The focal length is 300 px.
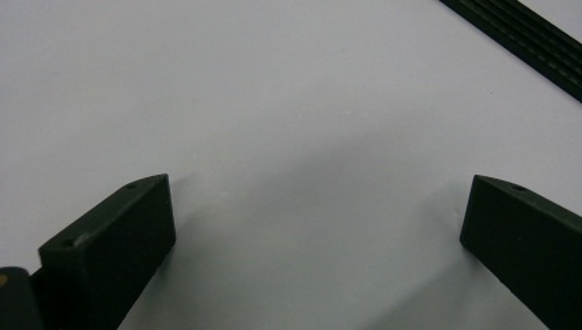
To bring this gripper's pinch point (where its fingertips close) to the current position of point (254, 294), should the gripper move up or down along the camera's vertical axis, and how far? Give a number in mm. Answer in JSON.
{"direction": "down", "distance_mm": 32}

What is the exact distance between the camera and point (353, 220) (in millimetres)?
100

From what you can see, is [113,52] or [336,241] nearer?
[336,241]

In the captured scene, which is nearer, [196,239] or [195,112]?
[196,239]

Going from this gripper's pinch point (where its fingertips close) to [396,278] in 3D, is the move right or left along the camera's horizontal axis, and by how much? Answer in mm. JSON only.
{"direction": "right", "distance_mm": 23}

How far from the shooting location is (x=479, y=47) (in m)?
0.131

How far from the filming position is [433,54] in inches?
5.11

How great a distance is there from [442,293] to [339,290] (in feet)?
0.103

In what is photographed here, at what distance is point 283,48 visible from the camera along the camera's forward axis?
0.132 meters

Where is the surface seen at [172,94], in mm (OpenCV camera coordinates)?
(-49, -29, 123)

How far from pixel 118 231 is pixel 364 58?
0.370ft

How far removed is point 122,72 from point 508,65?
166 mm

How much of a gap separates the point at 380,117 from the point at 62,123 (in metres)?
0.126

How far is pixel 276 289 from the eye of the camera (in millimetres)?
91

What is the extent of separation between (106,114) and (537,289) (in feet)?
0.481

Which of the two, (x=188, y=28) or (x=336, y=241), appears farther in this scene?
(x=188, y=28)

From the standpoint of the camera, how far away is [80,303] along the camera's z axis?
5.5cm

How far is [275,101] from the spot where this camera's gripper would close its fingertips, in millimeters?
38

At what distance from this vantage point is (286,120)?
116mm

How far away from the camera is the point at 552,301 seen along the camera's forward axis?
61mm

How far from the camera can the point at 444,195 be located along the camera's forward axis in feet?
0.337

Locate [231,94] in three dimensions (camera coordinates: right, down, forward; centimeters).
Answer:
(-2.5, -2.9, 12.2)

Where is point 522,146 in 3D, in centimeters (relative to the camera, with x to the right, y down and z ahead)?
(8.6, -0.7, 11.1)

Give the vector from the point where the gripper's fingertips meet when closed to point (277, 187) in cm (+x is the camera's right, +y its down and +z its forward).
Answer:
(-1.4, 0.0, -0.9)

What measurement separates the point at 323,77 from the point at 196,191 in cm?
6.8
